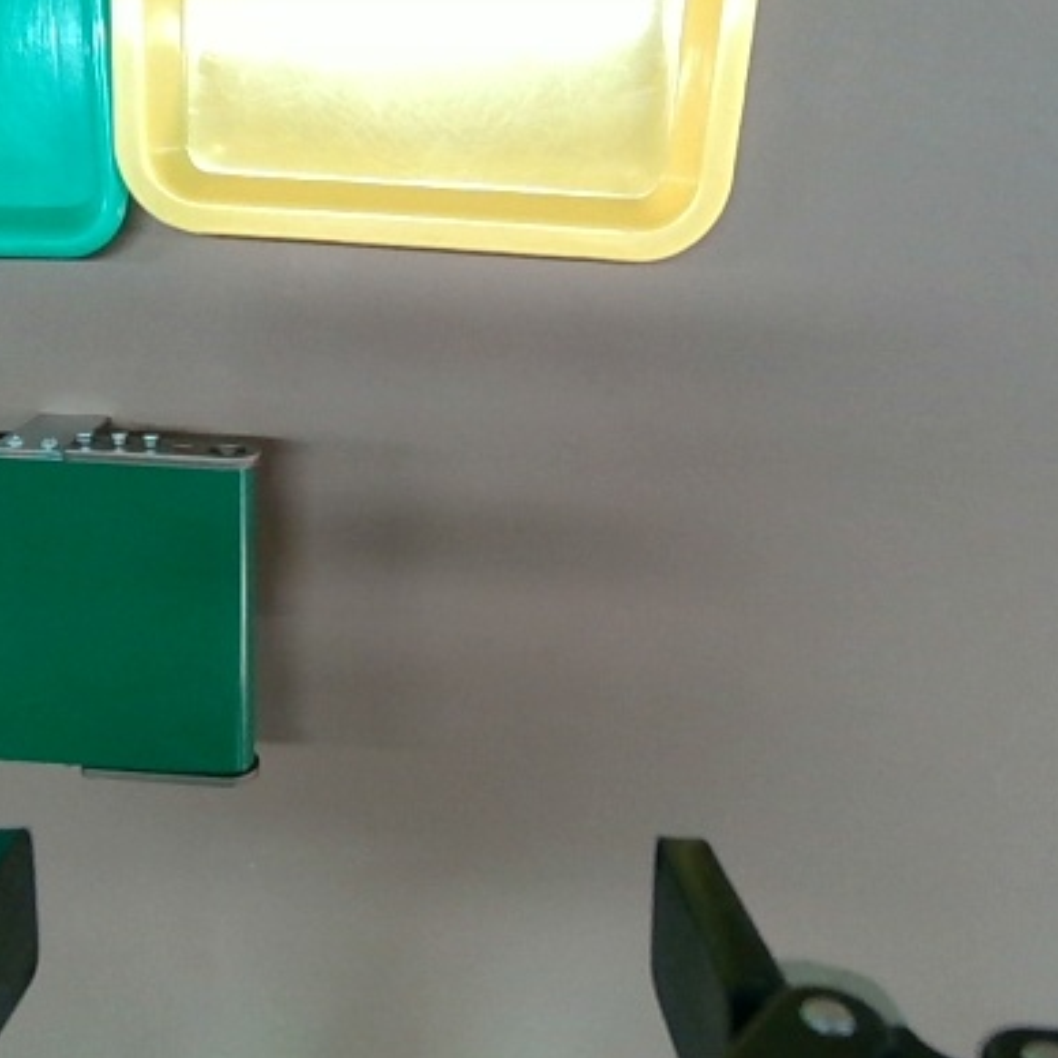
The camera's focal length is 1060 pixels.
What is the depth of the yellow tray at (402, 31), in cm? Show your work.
Physical size ≈ 26.4 cm
Opposite edges: (115, 40), (748, 40)
Size in the image = 748 - 115 = 633 px
Depth = focal length · physical size / size in the image = 1060 · 26.4 / 633 = 44.2 cm
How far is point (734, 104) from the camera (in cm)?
44.1
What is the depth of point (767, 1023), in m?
0.104
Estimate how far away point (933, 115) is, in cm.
46.1
